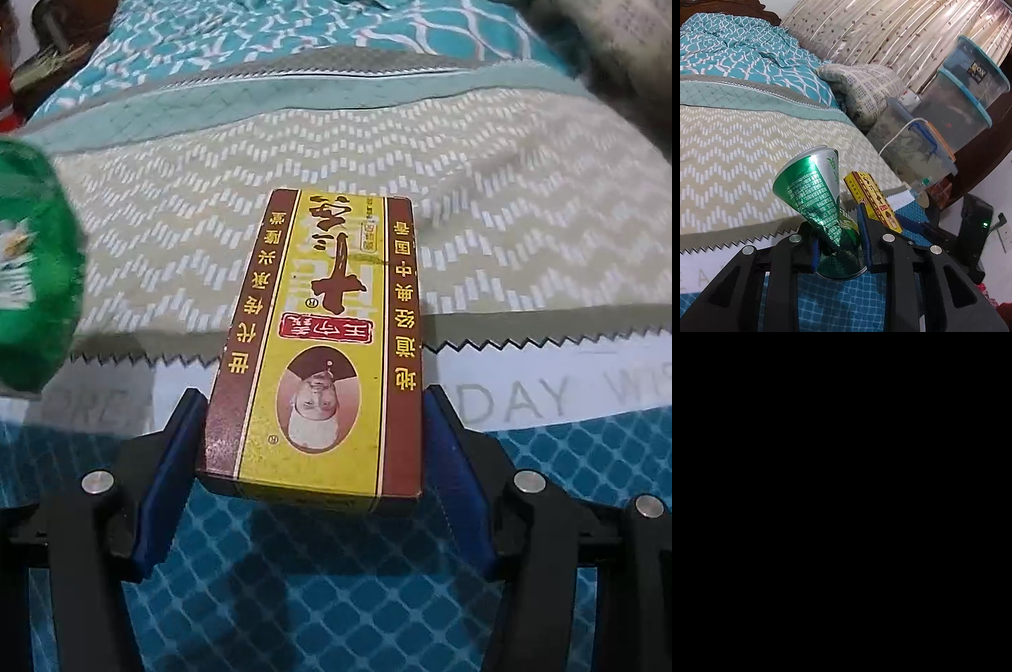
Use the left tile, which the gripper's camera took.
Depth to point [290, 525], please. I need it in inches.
Roughly 5.8 in.

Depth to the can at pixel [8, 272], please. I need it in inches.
Roughly 4.7 in.

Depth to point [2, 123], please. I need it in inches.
Roughly 51.5 in.

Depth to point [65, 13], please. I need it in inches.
Roughly 51.9 in.

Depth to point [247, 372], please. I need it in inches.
Roughly 4.8 in.

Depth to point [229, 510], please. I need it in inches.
Roughly 6.0 in.

